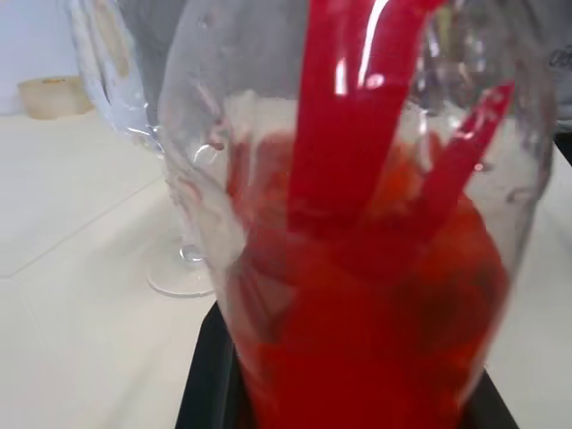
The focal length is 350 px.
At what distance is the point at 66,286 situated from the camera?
23.4cm

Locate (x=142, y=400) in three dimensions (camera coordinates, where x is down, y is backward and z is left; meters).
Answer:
(0.088, -0.165, 0.068)

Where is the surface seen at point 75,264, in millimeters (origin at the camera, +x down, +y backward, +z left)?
(35, -255, 154)

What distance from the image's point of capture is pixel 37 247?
0.895 feet

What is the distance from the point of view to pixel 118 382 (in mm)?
173

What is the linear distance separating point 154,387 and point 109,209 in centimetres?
20.1

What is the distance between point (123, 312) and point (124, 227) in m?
0.103

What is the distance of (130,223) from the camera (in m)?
0.300

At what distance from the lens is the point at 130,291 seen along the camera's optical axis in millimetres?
229

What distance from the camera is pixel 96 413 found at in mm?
159

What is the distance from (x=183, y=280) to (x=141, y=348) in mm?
55

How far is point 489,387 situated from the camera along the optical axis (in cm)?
6.7

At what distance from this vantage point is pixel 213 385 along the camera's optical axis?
0.060 m

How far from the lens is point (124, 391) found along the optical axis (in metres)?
0.169

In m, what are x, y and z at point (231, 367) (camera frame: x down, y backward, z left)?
(0.026, -0.061, 0.009)
